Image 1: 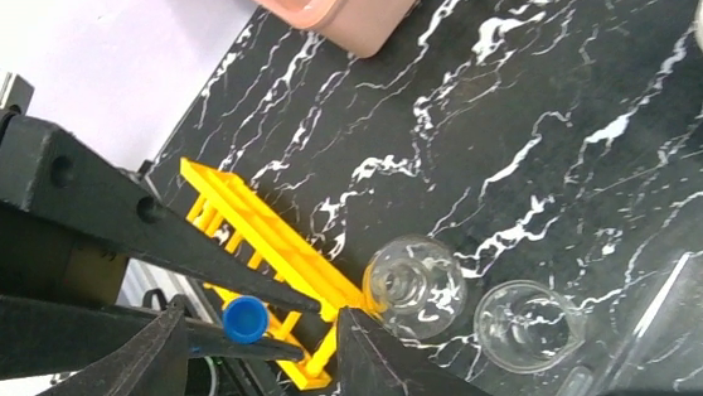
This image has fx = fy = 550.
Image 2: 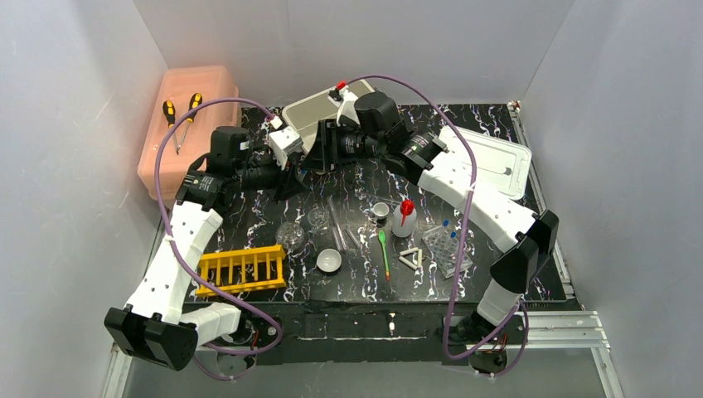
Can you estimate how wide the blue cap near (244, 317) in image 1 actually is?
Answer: 1.3 cm
